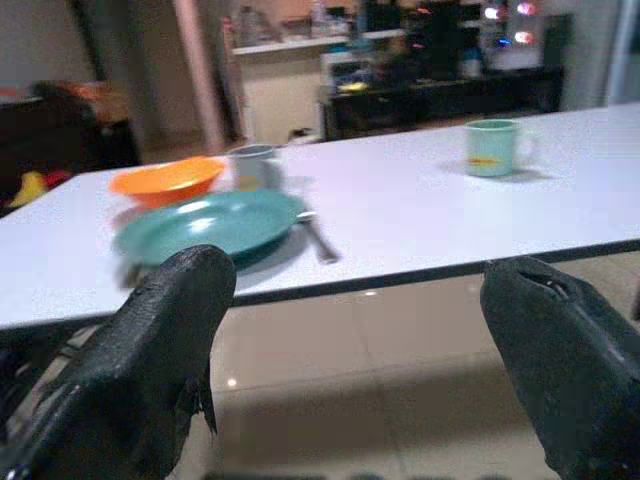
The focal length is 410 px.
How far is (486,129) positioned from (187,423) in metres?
0.616

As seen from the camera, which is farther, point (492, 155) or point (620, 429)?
point (492, 155)

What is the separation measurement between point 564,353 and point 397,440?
1.004 m

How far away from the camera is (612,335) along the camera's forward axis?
0.063 meters

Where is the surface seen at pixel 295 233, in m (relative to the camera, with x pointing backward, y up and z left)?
(-0.503, 0.007, 0.034)

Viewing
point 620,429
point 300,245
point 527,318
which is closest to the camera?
point 620,429

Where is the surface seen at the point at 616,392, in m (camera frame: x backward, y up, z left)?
(-0.062, -0.024, -0.045)

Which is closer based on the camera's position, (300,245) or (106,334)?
(106,334)

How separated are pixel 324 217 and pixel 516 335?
464mm

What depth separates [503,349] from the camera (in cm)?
8.9

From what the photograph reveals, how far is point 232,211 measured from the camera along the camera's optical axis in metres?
0.547

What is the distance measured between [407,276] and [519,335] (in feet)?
1.063

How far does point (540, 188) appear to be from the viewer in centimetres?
55.5

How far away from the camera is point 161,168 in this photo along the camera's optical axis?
0.689 meters

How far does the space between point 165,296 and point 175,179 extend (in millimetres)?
662

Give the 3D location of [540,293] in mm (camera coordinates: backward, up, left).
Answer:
(-76, -10, -41)

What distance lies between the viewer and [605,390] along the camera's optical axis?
6.3cm

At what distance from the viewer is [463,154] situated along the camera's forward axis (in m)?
0.727

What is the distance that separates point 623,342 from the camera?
61 millimetres

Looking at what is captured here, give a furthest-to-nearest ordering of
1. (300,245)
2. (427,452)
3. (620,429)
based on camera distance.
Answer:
1. (427,452)
2. (300,245)
3. (620,429)

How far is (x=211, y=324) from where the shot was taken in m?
0.086
